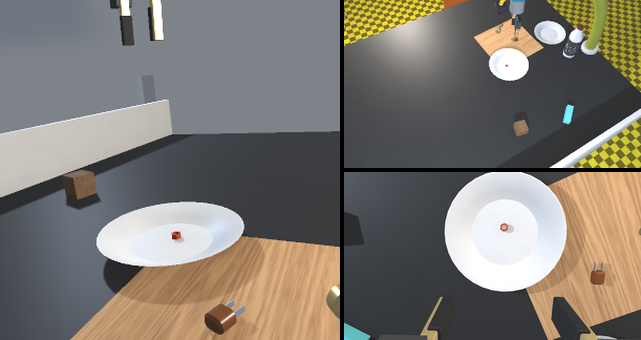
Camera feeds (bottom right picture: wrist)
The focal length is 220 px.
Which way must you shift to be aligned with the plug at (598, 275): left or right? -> right
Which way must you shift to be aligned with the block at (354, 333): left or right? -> left
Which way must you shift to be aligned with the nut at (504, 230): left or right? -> right
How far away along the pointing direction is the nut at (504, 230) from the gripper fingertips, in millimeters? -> about 260 mm
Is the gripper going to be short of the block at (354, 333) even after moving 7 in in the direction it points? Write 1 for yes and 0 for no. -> 1
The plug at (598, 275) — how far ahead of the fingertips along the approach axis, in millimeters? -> about 245 mm
